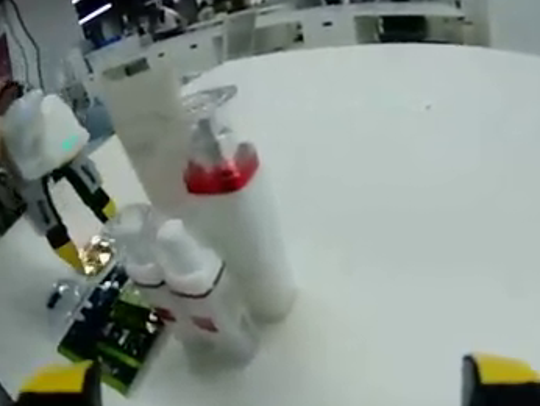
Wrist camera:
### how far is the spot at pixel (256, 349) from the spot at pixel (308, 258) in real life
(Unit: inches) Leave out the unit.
3.7

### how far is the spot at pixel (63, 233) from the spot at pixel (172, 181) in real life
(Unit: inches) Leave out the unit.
7.4

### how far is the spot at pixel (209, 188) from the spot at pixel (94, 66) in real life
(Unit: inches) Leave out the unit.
151.8

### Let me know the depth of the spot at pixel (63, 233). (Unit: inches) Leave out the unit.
11.7

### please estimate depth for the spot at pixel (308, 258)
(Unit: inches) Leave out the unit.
11.1

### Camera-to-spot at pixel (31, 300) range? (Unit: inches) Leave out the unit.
12.5

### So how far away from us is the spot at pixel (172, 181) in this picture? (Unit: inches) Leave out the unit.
8.0

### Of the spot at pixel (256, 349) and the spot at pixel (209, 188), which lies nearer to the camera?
spot at pixel (209, 188)

